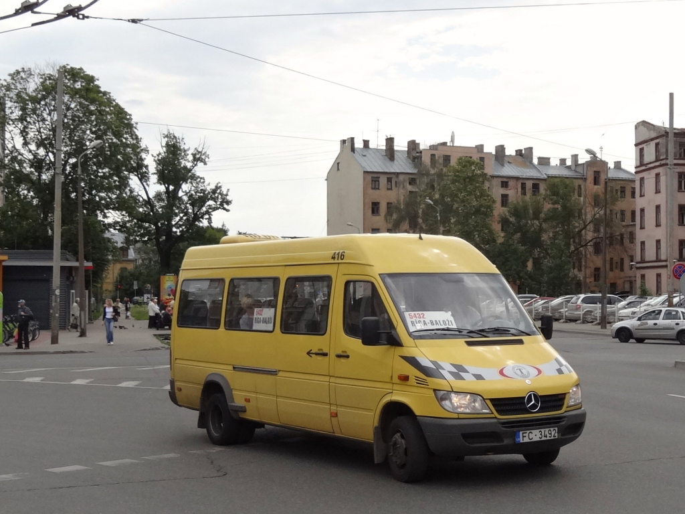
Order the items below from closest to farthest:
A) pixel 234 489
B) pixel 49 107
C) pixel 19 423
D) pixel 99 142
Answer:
pixel 234 489, pixel 19 423, pixel 99 142, pixel 49 107

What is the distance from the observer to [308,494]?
7965mm

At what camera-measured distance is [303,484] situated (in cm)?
845

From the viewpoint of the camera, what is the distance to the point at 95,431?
12336mm

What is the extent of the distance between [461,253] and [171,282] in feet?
146

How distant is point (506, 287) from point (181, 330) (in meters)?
4.44

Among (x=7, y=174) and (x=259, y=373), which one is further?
(x=7, y=174)

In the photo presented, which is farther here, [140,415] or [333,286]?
[140,415]

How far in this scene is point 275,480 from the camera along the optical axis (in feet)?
28.4

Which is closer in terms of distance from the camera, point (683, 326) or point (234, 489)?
point (234, 489)

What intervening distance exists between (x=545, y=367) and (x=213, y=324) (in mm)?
4478

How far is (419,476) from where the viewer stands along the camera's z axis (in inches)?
323

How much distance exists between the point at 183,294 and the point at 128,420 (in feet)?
7.71

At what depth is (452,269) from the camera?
367 inches

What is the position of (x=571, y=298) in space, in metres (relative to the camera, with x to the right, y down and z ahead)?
(14.59, 2.66, 61.78)

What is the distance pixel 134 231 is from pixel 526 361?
5551 centimetres

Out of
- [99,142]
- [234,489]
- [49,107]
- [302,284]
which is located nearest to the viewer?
[234,489]

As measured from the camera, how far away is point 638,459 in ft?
31.5

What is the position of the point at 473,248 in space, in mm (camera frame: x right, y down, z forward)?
(1329, -85, 9859)

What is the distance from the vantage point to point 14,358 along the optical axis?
29.7 m

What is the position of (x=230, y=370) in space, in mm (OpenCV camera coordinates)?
(-1260, 1275, 10906)

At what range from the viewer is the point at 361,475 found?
348 inches

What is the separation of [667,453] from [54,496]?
6058 millimetres
